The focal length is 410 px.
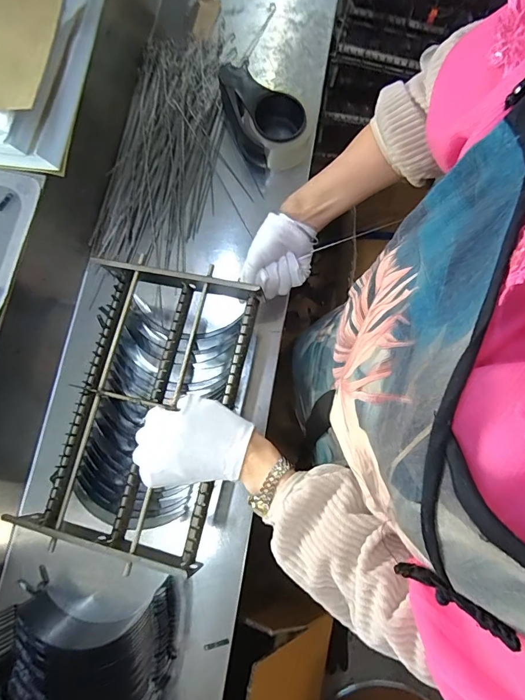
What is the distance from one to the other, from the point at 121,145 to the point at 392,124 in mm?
413

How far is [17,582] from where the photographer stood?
0.527 meters

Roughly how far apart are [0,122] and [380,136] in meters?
0.397

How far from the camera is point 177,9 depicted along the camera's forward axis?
0.720 m

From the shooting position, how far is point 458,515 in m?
0.149

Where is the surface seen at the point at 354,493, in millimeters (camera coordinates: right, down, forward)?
(78, 121, 341)

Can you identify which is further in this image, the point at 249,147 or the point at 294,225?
the point at 249,147

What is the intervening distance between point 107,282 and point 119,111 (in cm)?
28.6

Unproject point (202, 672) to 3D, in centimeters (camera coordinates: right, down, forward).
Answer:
(-7.4, 39.6, 49.8)

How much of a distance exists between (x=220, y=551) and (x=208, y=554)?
0.015 meters

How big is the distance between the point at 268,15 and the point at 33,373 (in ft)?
2.349

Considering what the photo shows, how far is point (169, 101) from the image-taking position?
660 millimetres

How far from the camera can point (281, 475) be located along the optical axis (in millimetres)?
378

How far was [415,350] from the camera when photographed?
19.5 cm

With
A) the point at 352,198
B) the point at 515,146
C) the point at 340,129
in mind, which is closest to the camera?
the point at 515,146

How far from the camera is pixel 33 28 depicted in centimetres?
46.4

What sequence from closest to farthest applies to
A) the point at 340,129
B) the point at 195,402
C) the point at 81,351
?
the point at 195,402 < the point at 81,351 < the point at 340,129

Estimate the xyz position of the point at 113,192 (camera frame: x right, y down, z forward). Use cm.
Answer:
(-22.4, -23.6, 62.1)

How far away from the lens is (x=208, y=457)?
39.2cm

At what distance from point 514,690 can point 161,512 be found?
1.249ft

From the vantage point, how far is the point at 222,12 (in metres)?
0.709

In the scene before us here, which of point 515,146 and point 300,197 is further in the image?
point 300,197

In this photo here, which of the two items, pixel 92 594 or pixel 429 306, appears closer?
pixel 429 306
